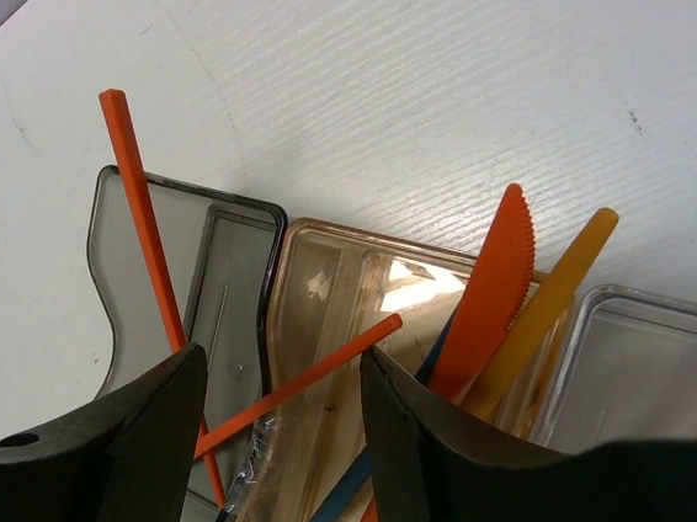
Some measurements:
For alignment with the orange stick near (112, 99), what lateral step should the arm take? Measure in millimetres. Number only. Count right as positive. -53
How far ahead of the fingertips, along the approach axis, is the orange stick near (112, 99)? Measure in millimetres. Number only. 61
